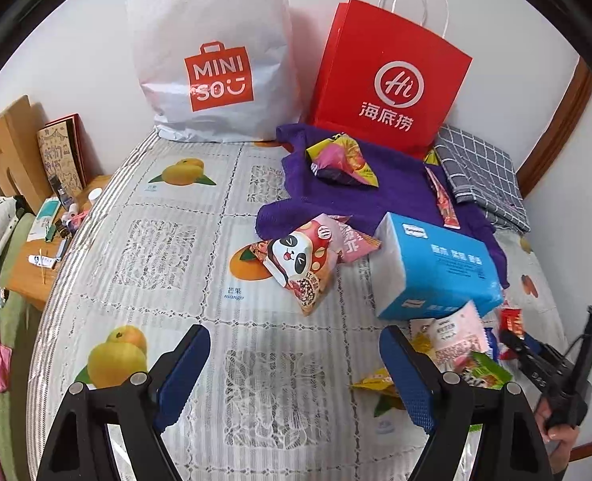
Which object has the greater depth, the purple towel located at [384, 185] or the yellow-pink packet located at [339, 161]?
Probably the purple towel.
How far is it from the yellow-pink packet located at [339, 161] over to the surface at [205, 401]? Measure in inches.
It's about 11.3 in.
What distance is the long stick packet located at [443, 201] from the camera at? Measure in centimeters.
Estimated at 35.3 cm.
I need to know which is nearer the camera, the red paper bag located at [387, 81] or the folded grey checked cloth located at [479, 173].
the red paper bag
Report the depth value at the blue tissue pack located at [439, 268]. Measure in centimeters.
The camera is 19.1 cm from the blue tissue pack located at [439, 268].
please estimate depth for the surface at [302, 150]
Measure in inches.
Maybe 12.1 in.
